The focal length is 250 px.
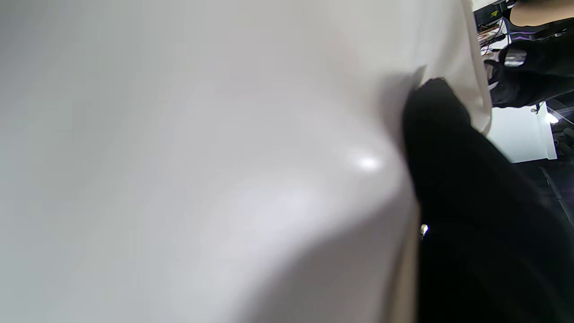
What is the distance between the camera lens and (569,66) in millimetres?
189
